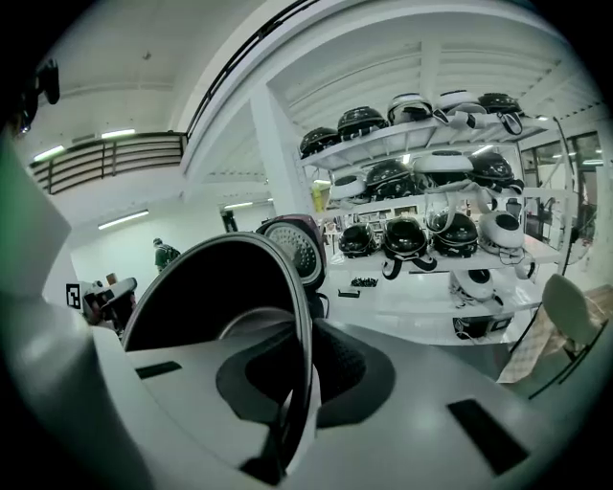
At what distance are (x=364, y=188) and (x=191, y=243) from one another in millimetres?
4388

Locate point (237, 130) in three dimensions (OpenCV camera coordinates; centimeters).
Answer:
(-88.4, -141.9, 135.0)

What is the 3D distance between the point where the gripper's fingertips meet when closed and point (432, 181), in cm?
99.6

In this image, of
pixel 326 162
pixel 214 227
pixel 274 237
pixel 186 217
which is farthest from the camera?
pixel 214 227

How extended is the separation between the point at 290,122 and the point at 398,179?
1024 mm

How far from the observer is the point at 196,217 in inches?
137.47

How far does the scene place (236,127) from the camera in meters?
1.282

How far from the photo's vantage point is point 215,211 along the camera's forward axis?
158.23 inches

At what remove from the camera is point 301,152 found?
0.976m

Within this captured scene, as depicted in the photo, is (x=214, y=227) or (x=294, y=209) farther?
(x=214, y=227)

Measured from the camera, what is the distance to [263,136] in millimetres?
959

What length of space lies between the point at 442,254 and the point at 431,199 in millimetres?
420

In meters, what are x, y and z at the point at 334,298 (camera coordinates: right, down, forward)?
(0.194, 0.401, 1.118)

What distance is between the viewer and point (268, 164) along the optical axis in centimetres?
102.3

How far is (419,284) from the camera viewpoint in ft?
3.899

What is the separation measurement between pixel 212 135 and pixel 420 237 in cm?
247.9

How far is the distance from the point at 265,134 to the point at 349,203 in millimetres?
856

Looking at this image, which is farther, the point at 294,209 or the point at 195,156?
the point at 195,156

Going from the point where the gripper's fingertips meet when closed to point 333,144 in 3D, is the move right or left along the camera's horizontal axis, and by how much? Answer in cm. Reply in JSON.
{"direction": "right", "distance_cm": 17.4}

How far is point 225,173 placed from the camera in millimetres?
2933

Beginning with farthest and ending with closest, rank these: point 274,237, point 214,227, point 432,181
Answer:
point 214,227
point 432,181
point 274,237

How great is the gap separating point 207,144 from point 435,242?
2756mm

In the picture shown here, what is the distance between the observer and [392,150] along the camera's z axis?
1.051 metres

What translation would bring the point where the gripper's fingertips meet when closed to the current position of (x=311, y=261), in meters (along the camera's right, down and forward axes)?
(0.011, -0.009, 0.355)

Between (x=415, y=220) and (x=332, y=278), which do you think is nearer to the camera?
(x=415, y=220)

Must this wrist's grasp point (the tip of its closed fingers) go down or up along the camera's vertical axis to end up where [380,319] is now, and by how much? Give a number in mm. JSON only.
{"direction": "down", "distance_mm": 497}

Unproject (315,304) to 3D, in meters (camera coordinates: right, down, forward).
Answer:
(0.017, 0.190, 0.465)
